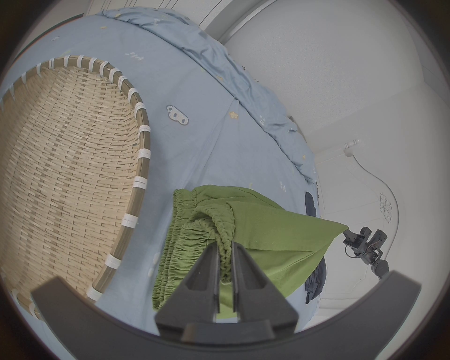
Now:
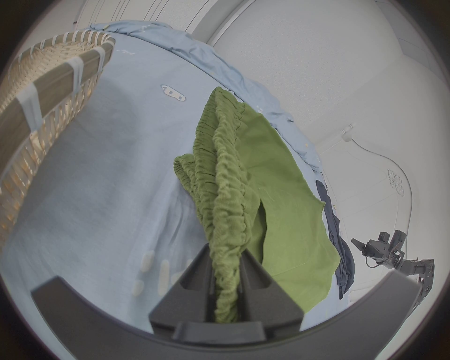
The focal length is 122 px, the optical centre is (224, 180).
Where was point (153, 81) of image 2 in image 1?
[159, 102]
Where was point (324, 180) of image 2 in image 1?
[316, 190]
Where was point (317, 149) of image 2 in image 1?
[317, 158]
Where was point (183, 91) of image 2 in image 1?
[187, 111]
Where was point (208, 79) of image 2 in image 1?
[215, 86]
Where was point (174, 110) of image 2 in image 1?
[177, 139]
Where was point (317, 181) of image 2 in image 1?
[306, 193]
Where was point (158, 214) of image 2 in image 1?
[163, 231]
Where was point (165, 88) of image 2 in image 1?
[170, 110]
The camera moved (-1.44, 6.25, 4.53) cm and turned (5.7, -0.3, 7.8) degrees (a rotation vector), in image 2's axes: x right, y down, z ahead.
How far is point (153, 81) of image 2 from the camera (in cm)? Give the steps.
Same point in image 1: (159, 102)
Lens distortion: too large to triangulate
Depth by eye ≈ 15.8 cm
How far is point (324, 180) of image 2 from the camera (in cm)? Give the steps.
Same point in image 1: (316, 190)
Lens distortion: too large to triangulate
Depth by eye ≈ 85.4 cm
